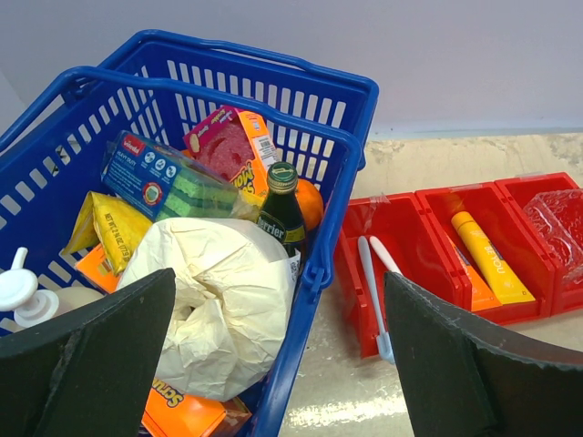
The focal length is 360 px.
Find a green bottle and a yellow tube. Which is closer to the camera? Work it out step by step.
Green bottle: pixel (280, 218), depth ~ 34.6 cm
Yellow tube: pixel (503, 279), depth ~ 43.2 cm
Comparison: 34.6 < 43.2
Closer to the camera: green bottle
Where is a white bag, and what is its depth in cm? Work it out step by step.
Pixel: (235, 279)
Opposite edges: (185, 391), (219, 220)
Apparent span = sqrt((219 - 185)**2 + (391 - 220)**2) = 174 px
True span ~ 10.8 cm
Distance from the camera = focal length * true span / apparent span = 360 * 10.8 / 174 = 22.3 cm
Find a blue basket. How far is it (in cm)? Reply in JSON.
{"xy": [49, 168], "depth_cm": 33.1}
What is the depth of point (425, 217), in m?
0.44
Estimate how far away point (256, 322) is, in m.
0.21
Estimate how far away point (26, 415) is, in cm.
6.6
